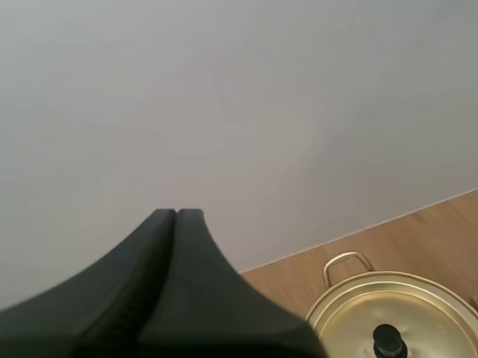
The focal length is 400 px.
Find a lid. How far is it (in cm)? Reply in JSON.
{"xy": [378, 320], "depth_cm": 37.6}
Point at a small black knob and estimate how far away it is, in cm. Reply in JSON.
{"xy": [391, 351], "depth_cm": 32.8}
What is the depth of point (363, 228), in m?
0.553
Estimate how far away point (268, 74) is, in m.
0.420
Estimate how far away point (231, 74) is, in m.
0.415
